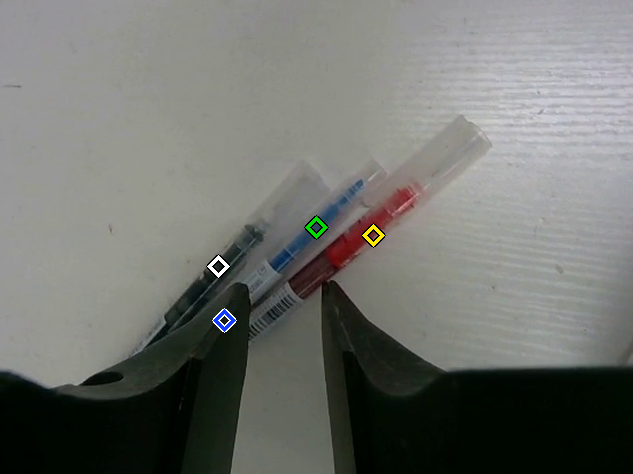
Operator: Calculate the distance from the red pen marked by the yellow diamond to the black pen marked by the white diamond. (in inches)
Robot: 2.4
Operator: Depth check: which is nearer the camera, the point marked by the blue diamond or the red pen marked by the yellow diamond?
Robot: point marked by the blue diamond
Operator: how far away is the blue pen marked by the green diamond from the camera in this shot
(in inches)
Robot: 6.6
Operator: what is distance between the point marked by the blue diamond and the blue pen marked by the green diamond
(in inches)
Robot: 2.7
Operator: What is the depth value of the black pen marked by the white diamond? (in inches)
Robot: 7.0
